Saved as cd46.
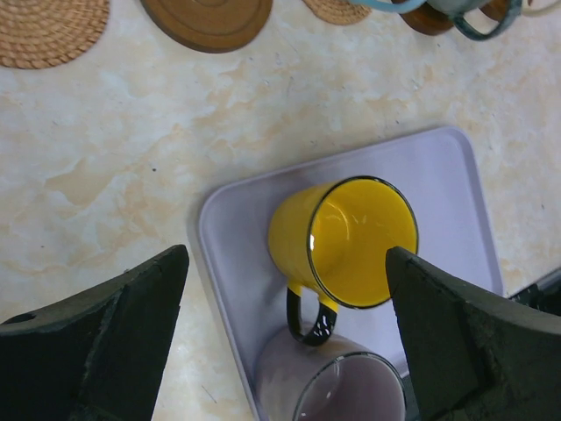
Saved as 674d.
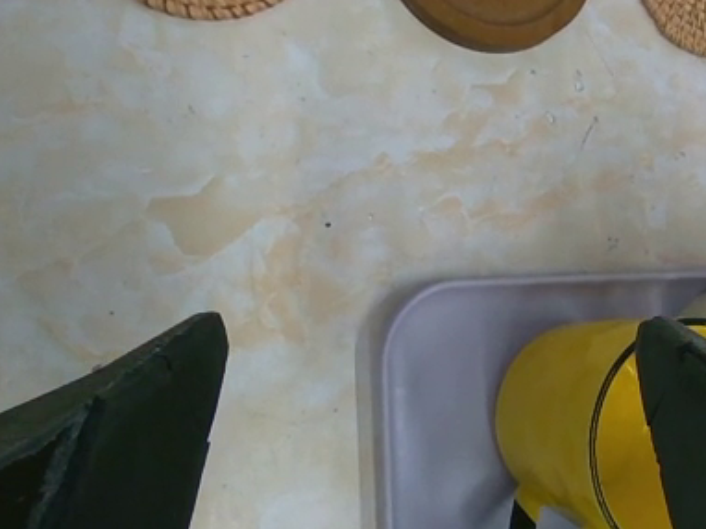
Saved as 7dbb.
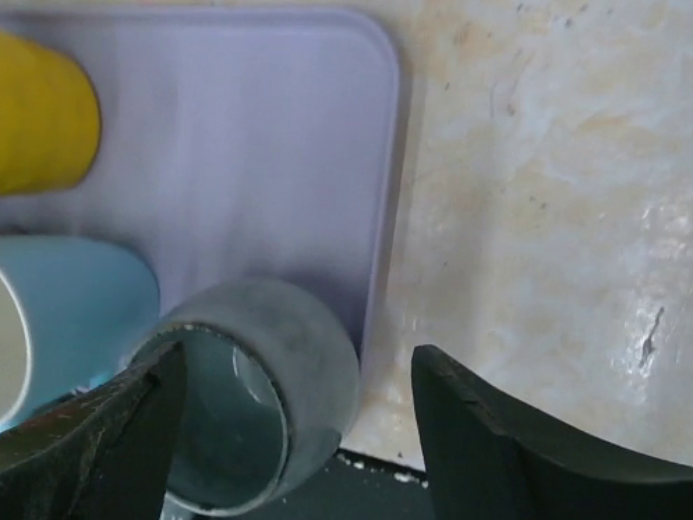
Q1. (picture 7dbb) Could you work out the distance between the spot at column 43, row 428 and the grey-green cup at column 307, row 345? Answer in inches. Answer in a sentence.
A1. I get 5.5 inches.

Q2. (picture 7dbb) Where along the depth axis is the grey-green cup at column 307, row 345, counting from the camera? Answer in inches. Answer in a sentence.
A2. The grey-green cup at column 307, row 345 sits about 8.6 inches away.

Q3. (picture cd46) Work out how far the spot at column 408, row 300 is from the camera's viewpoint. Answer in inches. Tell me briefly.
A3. Around 4.8 inches.

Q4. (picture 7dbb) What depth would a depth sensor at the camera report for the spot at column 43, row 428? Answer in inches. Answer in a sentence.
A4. It's 3.3 inches away.

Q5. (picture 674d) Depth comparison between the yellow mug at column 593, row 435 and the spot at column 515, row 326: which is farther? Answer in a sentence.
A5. The spot at column 515, row 326 is further away.

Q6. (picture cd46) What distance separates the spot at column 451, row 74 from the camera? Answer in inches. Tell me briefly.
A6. Close to 15.0 inches.

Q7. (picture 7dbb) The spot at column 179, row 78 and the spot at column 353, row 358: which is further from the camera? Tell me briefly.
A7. The spot at column 179, row 78.

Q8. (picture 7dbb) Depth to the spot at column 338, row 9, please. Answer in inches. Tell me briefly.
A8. 10.1 inches from the camera.

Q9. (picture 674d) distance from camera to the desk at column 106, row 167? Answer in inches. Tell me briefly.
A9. Estimated at 11.2 inches.

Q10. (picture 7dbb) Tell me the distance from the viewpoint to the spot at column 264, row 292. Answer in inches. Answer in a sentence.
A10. Its depth is about 9.3 inches.

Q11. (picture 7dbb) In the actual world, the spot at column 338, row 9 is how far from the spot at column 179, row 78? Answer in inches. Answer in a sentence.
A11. They're about 3.7 inches apart.

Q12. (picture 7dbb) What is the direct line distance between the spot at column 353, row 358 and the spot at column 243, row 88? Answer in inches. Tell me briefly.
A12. Around 5.8 inches.

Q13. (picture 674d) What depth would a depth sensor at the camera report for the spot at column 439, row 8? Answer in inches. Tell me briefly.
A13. Somewhere near 12.4 inches.

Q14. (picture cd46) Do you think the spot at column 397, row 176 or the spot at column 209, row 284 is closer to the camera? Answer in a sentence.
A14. The spot at column 209, row 284 is nearer the lens.

